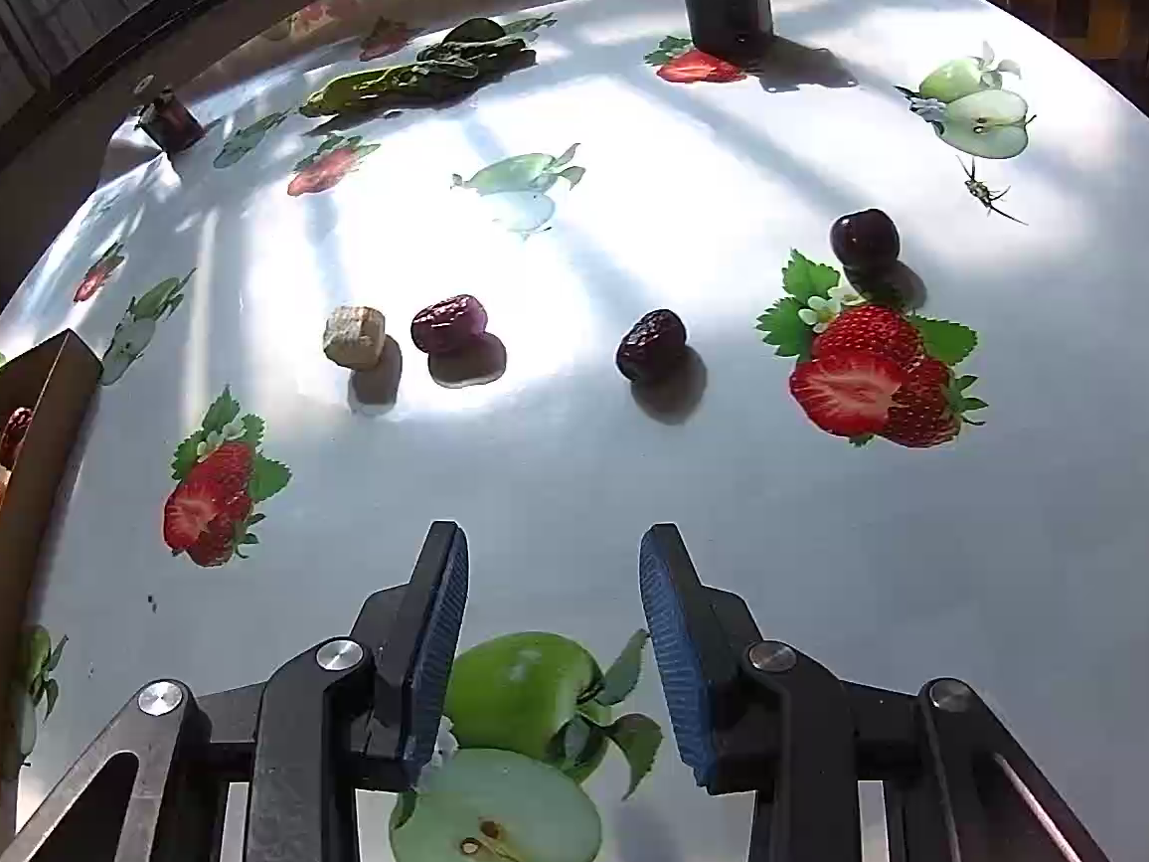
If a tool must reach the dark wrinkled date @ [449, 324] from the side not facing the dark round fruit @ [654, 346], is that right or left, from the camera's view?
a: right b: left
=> b
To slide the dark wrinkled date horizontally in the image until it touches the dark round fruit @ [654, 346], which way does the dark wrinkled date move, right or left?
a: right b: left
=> a
